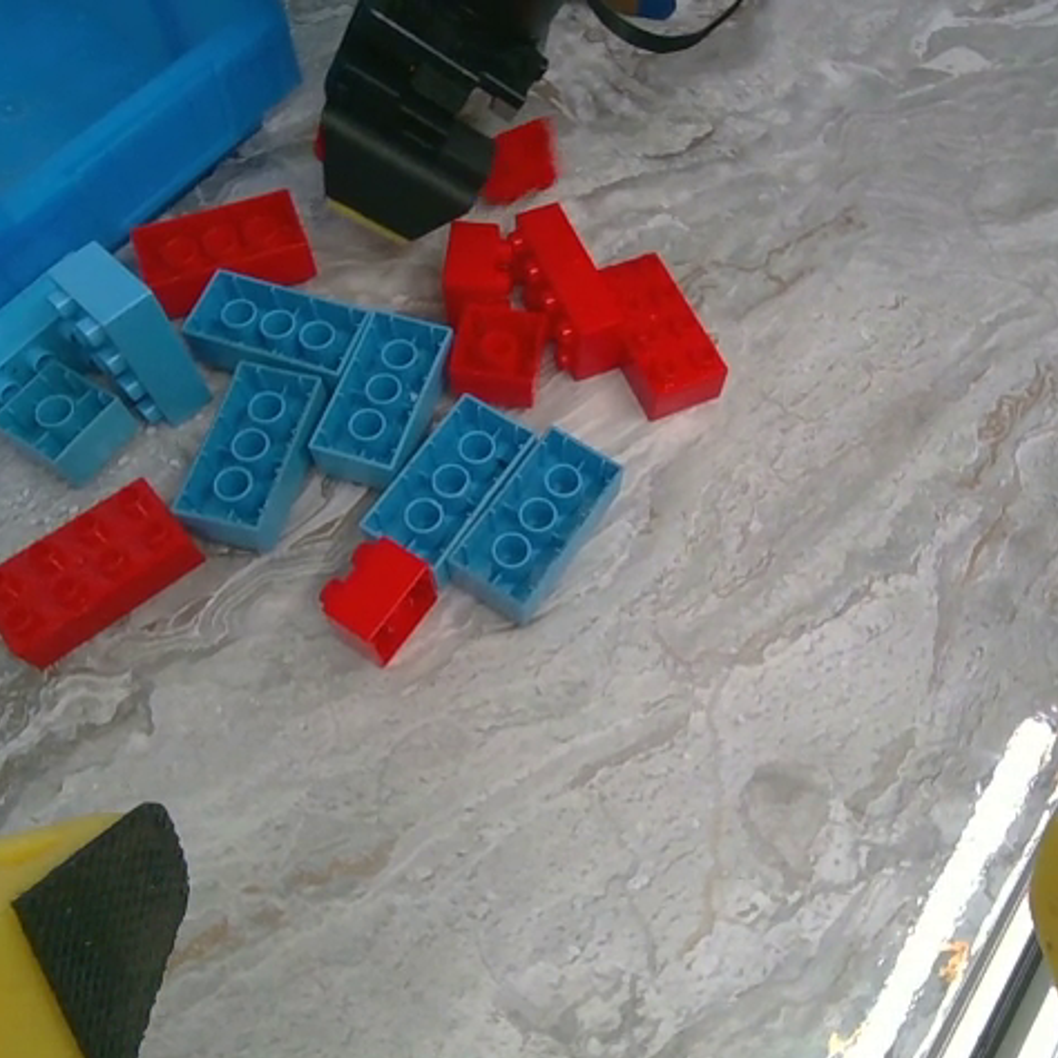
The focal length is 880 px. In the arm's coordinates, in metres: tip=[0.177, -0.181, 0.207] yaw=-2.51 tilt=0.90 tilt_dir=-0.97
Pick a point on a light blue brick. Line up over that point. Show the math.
Light blue brick: pixel (242, 492)
Spot straight below the gripper: (574, 932)
Error right in the image: about -0.121 m
Error up in the image: about 0.142 m
Image right, in the arm's axes = (cos(yaw), sin(yaw)) = (cos(-2.51), sin(-2.51)) = (-0.807, -0.590)
Image up, in the arm's axes = (-sin(yaw), cos(yaw)) = (0.590, -0.807)
Move = error right * image right + error up * image up = -0.121 * (-0.807, -0.590) + 0.142 * (0.590, -0.807) = (0.181, -0.043) m
Target = tip + move = (0.177, -0.181) + (0.181, -0.043) = (0.358, -0.224) m
Length of the move = sqrt(0.181^2 + (-0.043)^2) = 0.186 m
Already lined up (within 0.02 m)? 0.186 >= 0.02, so no
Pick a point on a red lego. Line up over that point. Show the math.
Red lego: pixel (121, 552)
Spot straight below the gripper: (574, 932)
Error right in the image: about -0.154 m
Error up in the image: about 0.114 m
Image right, in the arm's axes = (cos(yaw), sin(yaw)) = (cos(-2.51), sin(-2.51)) = (-0.807, -0.590)
Image up, in the arm's axes = (-sin(yaw), cos(yaw)) = (0.590, -0.807)
Move = error right * image right + error up * image up = -0.154 * (-0.807, -0.590) + 0.114 * (0.590, -0.807) = (0.192, -0.001) m
Target = tip + move = (0.177, -0.181) + (0.192, -0.001) = (0.369, -0.182) m
Length of the move = sqrt(0.192^2 + (-0.001)^2) = 0.192 m
Already lined up (within 0.02 m)? 0.192 >= 0.02, so no
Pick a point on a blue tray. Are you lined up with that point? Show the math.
Blue tray: pixel (47, 121)
Spot straight below the gripper: (574, 932)
Error right in the image: about -0.241 m
Error up in the image: about 0.329 m
Image right, in the arm's axes = (cos(yaw), sin(yaw)) = (cos(-2.51), sin(-2.51)) = (-0.807, -0.590)
Image up, in the arm's axes = (-sin(yaw), cos(yaw)) = (0.590, -0.807)
Move = error right * image right + error up * image up = -0.241 * (-0.807, -0.590) + 0.329 * (0.590, -0.807) = (0.389, -0.123) m
Target = tip + move = (0.177, -0.181) + (0.389, -0.123) = (0.566, -0.304) m
Length of the move = sqrt(0.389^2 + (-0.123)^2) = 0.408 m
Lined up (within 0.02 m)? 0.408 >= 0.02, so no
